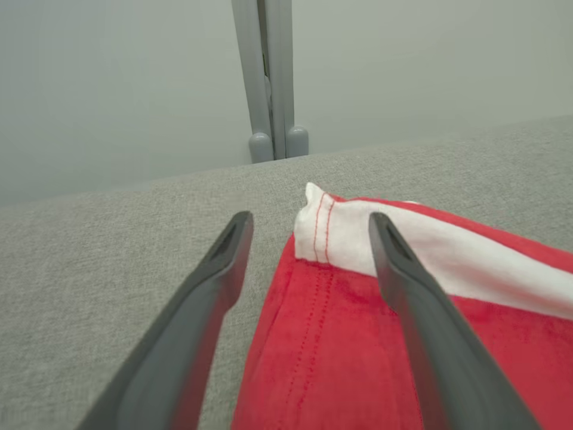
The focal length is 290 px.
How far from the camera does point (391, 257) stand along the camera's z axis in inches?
3.27

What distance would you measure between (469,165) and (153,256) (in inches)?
9.50

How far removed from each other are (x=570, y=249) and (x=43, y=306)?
0.289m

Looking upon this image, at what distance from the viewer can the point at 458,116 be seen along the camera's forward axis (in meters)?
0.574

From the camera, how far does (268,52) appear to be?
0.425 meters

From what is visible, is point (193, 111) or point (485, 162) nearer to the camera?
point (485, 162)

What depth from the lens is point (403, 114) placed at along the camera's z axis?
54.3 centimetres

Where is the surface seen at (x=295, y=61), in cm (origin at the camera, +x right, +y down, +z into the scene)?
(1.5, -23.9, 43.7)

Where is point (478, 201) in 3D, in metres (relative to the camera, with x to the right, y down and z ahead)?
(0.133, -0.009, 0.189)

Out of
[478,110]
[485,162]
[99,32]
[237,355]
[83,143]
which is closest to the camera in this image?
[237,355]

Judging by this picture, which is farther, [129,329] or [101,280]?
[101,280]

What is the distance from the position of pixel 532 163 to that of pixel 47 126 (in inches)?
23.28

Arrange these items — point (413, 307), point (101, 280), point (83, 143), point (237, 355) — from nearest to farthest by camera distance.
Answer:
point (413, 307) < point (237, 355) < point (101, 280) < point (83, 143)

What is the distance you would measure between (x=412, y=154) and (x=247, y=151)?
0.346 meters

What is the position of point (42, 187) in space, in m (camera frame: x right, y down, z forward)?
(-0.398, -0.045, 0.482)

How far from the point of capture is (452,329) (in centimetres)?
6.3

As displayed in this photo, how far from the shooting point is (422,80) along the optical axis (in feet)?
1.642

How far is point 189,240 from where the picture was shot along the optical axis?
6.92 inches

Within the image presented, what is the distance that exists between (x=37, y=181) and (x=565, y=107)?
1100 millimetres

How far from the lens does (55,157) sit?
1.496 feet

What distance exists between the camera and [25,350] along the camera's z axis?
13.2 cm

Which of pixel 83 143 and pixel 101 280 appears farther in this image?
pixel 83 143

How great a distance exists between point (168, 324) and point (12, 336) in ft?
0.427
